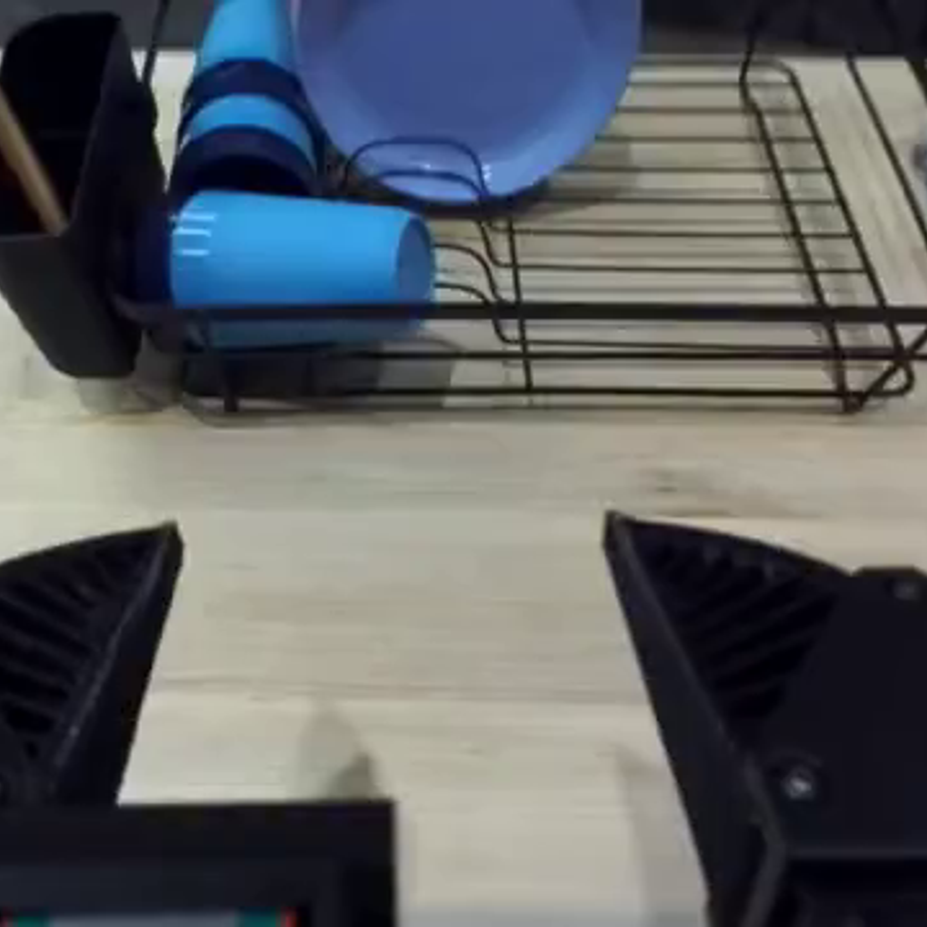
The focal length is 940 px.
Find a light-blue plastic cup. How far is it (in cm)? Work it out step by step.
Position in the image: (256, 248)
Edge pixels: (153, 269), (433, 269)
Span in the image = 433 − 153 = 280 px
Actual span ≈ 12.4 cm
Distance = focal length × actual span / span in the image = 940 × 12.4 / 280 = 41.6 cm
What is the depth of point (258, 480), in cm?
45.7
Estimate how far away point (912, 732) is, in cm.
11.8
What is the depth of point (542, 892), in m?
0.36
